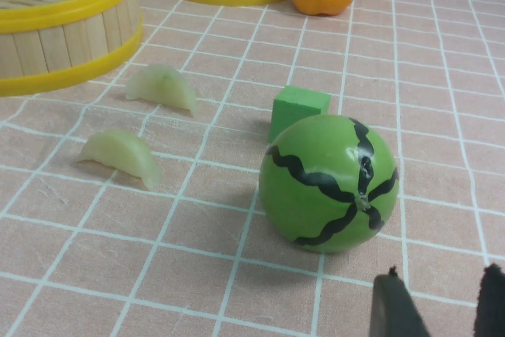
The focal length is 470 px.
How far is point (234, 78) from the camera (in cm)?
42.7
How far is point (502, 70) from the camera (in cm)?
47.6
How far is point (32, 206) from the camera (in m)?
0.295
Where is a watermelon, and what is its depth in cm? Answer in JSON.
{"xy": [329, 185], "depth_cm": 23.8}
